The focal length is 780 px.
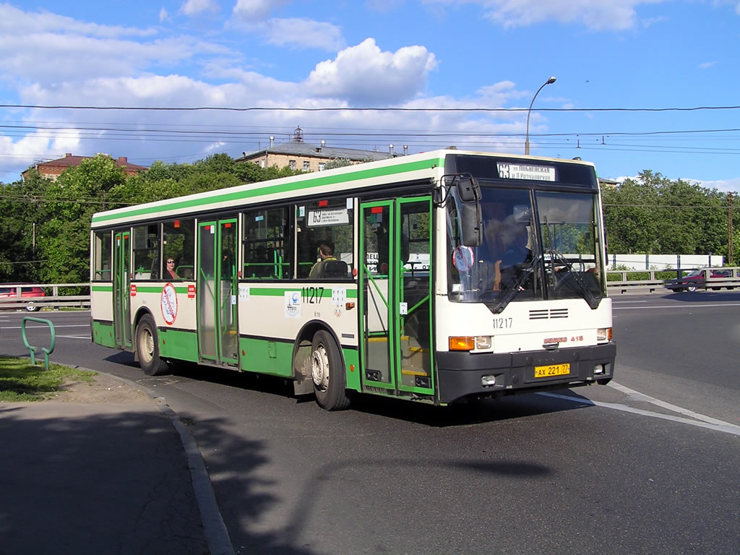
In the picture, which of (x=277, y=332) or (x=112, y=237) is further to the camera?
(x=112, y=237)

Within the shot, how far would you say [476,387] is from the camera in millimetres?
8086

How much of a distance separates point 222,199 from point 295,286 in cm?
271

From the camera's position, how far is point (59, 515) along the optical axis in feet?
18.1

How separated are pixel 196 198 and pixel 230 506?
8021 millimetres

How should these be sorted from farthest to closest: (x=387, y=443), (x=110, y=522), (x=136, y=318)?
(x=136, y=318)
(x=387, y=443)
(x=110, y=522)

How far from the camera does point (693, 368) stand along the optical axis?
14.6m

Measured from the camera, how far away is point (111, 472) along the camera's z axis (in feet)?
22.2

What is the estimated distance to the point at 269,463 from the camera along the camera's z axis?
7676 mm

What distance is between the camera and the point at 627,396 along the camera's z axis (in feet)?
37.0

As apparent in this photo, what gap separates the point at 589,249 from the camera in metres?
9.21

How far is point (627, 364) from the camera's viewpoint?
15.3 m

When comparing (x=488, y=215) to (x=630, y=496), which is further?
(x=488, y=215)

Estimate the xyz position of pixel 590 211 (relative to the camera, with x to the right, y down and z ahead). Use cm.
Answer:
(267, -80, 937)

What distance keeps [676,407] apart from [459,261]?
4261 mm

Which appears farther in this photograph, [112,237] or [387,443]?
[112,237]

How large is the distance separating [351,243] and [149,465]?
382 cm

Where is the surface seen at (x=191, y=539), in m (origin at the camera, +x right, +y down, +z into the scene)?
(-1.21, 1.77, 5.25)

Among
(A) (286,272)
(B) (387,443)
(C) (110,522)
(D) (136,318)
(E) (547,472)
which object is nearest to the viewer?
(C) (110,522)

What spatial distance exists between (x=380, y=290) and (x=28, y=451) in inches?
162

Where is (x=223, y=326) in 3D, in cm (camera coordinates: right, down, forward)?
(-238, 79, 1259)

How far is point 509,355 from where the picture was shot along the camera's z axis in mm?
8281

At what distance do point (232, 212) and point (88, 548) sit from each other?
7.93m
